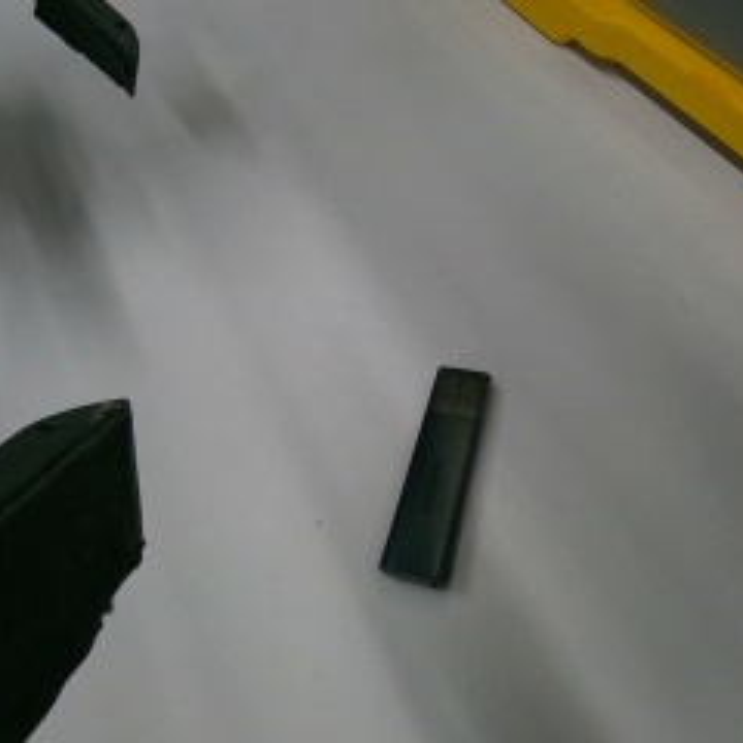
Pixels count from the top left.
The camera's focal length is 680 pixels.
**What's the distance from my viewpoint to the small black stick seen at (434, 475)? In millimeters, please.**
180 mm

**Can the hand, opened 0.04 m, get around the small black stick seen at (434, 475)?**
yep

